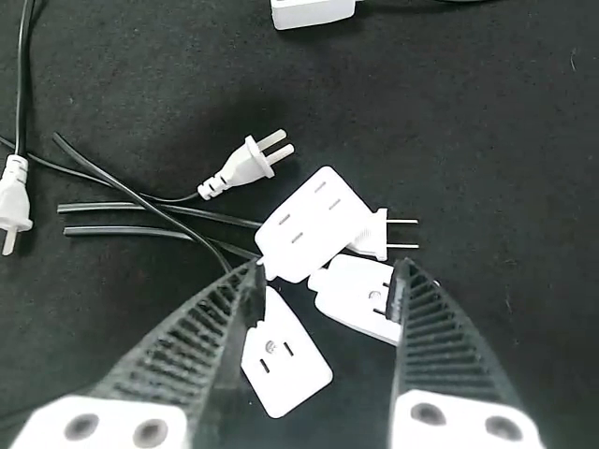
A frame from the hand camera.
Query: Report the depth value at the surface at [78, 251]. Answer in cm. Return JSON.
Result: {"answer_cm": 21.5}
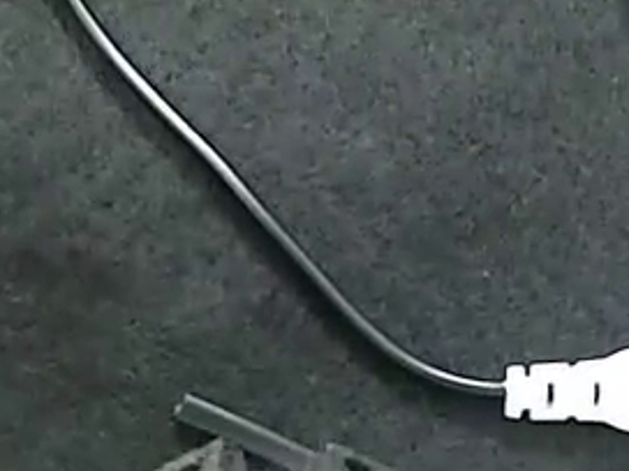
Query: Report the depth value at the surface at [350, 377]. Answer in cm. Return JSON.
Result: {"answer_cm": 16.7}
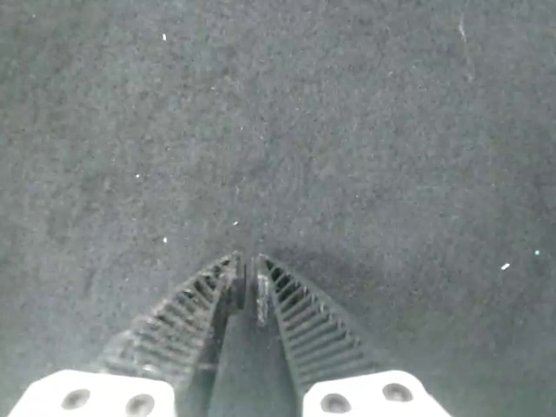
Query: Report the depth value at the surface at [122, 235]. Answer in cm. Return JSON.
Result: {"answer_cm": 13.7}
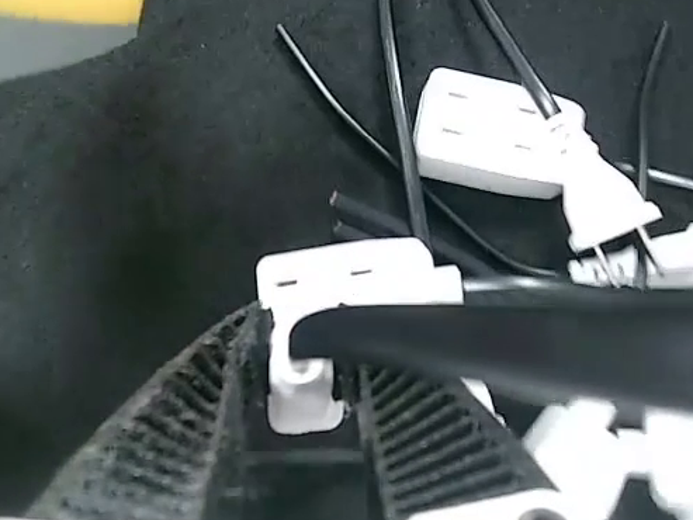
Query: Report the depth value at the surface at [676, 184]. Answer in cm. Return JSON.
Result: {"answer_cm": 20.3}
